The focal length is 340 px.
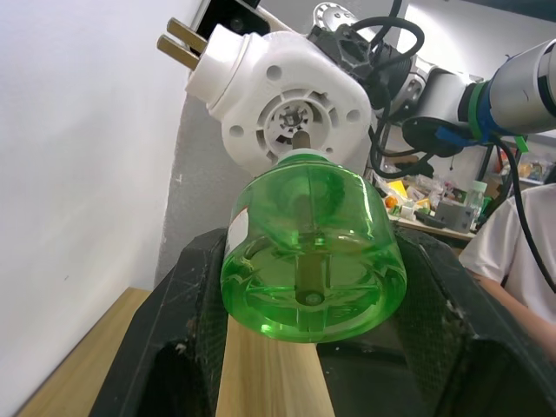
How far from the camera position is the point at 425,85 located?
304 mm

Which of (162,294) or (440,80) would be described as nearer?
(162,294)

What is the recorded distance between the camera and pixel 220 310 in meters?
0.077

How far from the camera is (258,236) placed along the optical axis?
71 mm

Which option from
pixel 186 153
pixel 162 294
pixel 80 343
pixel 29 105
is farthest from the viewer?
pixel 186 153

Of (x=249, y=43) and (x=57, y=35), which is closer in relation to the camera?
(x=249, y=43)

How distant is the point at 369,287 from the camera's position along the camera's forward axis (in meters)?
0.075

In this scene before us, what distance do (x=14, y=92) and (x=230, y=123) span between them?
0.570 feet

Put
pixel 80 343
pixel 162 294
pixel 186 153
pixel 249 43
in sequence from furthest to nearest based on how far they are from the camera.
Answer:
1. pixel 186 153
2. pixel 80 343
3. pixel 249 43
4. pixel 162 294

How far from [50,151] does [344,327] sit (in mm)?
273

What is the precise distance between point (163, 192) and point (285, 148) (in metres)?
0.524

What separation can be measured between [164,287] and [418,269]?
5.2cm

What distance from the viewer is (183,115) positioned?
0.616 m

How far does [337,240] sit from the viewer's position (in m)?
0.068

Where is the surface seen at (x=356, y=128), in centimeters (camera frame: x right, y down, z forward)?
(3.2, -3.4, 14.2)

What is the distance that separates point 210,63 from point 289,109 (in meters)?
0.034

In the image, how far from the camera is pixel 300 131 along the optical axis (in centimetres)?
14.1

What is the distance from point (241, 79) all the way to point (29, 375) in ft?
1.088

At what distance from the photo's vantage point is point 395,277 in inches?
2.89

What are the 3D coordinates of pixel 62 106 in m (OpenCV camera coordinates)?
(-0.168, -0.081, 0.263)

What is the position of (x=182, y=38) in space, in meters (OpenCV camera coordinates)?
(-0.037, -0.066, 0.130)

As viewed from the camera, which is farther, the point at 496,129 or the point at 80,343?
the point at 80,343

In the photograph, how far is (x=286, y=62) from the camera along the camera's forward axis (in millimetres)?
119
